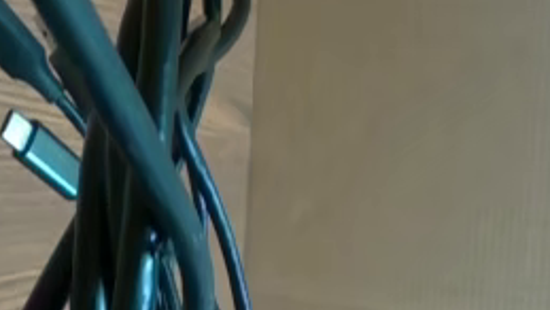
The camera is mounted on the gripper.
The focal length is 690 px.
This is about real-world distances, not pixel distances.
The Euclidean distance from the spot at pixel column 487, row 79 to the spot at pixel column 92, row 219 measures seventy-four centimetres.
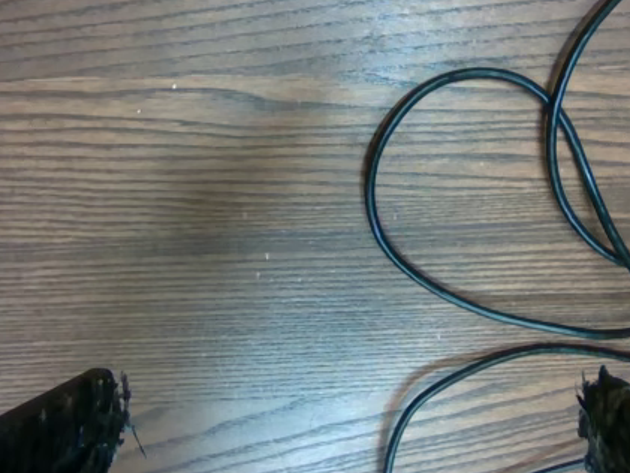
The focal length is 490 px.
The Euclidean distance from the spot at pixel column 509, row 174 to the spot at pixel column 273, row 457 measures twenty centimetres.
